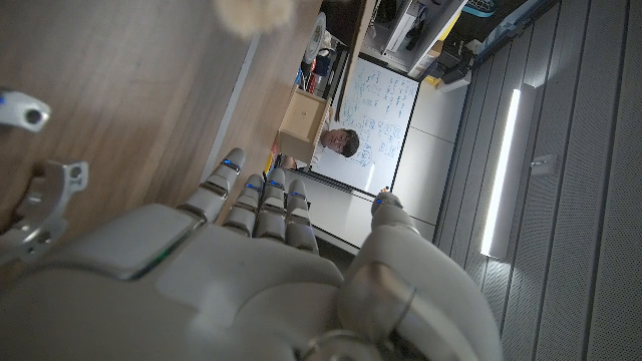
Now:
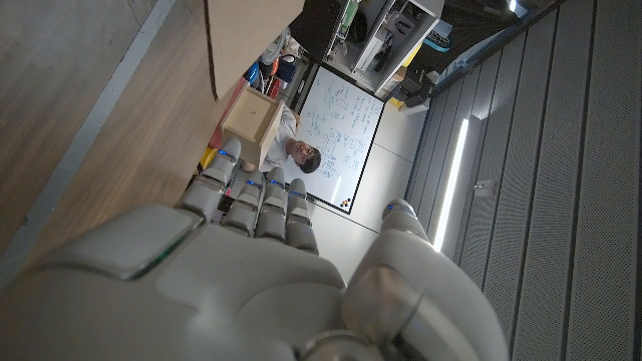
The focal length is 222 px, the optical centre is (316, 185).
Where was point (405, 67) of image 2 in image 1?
[442, 41]
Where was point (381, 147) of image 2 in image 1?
[418, 130]
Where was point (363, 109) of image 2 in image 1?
[397, 92]
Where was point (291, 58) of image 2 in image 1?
[325, 52]
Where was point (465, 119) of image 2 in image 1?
[516, 89]
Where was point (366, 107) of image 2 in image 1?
[400, 90]
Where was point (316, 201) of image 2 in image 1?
[353, 191]
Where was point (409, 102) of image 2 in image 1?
[447, 78]
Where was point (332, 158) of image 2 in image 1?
[367, 147]
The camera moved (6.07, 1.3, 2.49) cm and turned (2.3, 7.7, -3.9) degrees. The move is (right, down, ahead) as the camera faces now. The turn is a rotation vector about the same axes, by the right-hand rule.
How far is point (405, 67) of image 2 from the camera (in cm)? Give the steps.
Same point in image 1: (442, 41)
Lens distortion: small, but non-square pixels can throw off triangulation
Estimated depth ≈ 216.8 cm
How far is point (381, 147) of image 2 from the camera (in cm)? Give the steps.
Same point in image 1: (418, 130)
Lens distortion: small
With the camera's turn undone = (418, 130) rotated by (-2.3, -7.7, 3.9) degrees = (386, 148)
Disparity in x = 386 - 381 = 5 px, too small to triangulate
Estimated depth ≈ 252.1 cm
